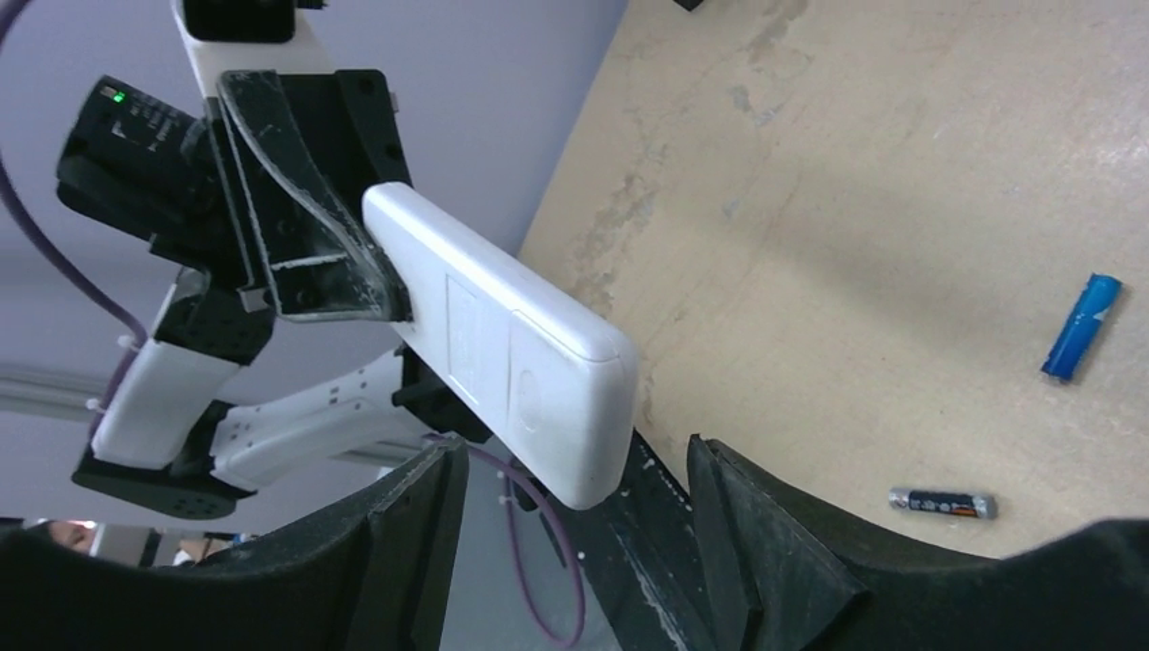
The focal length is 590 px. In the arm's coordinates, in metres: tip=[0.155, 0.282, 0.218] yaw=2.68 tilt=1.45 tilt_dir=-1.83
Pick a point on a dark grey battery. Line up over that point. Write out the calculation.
Dark grey battery: at (968, 505)
Where the gripper would land: (578, 437)
Offset right in the image ≈ -0.001 m
Offset up in the image ≈ 0.008 m, ignoring height (the point only appears below the landing spot because of the viewpoint)
Image right, in the arm's axes = (cos(yaw), sin(yaw)) = (cos(2.68), sin(2.68)) = (-0.895, 0.445)
Image up, in the arm's axes = (-sin(yaw), cos(yaw)) = (-0.445, -0.895)
Move = offset right × image right + offset up × image up = -0.001 × (-0.895, 0.445) + 0.008 × (-0.445, -0.895) = (-0.003, -0.008) m
New position = tip + move = (0.155, 0.282) + (-0.003, -0.008) = (0.152, 0.274) m
Distance to move = √((-0.003)² + (-0.008)²) = 0.009 m
Lined up before moving (within 0.02 m)? 0.009 < 0.02, so yes
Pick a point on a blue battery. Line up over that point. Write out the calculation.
Blue battery: at (1103, 288)
Where the gripper would land: (578, 437)
Offset right in the image ≈ 0.073 m
Offset up in the image ≈ 0.075 m
Image right, in the arm's axes = (cos(yaw), sin(yaw)) = (cos(2.68), sin(2.68)) = (-0.895, 0.445)
Image up, in the arm's axes = (-sin(yaw), cos(yaw)) = (-0.445, -0.895)
Move = offset right × image right + offset up × image up = 0.073 × (-0.895, 0.445) + 0.075 × (-0.445, -0.895) = (-0.099, -0.035) m
New position = tip + move = (0.155, 0.282) + (-0.099, -0.035) = (0.056, 0.247) m
Distance to move = √((-0.099)² + (-0.035)²) = 0.105 m
Lined up before moving (within 0.02 m)? 0.105 ≥ 0.02, so no
